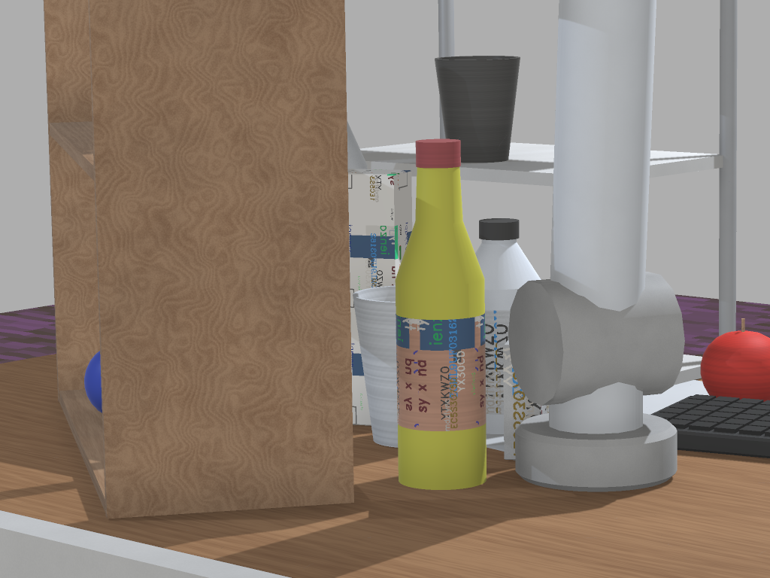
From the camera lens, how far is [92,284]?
1915 millimetres

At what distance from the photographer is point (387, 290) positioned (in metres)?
1.779

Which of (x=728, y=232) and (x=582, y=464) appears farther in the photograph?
(x=728, y=232)

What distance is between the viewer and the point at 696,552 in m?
1.426

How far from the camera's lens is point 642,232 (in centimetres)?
158.7

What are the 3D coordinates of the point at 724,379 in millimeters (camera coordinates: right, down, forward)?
(259, 69, 1824)

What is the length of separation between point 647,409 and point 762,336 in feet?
0.344

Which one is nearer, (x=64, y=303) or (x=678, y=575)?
(x=678, y=575)

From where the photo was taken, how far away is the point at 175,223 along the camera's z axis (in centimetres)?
151.3

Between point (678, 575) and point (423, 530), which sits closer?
point (678, 575)

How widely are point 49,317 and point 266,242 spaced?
566.9 centimetres

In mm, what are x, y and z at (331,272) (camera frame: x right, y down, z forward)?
(-35, -11, 1538)

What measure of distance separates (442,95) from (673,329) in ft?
1.401

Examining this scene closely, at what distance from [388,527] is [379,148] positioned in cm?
65.7

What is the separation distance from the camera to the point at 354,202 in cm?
178.8

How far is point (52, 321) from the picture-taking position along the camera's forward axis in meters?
7.033

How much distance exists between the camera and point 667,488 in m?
1.593
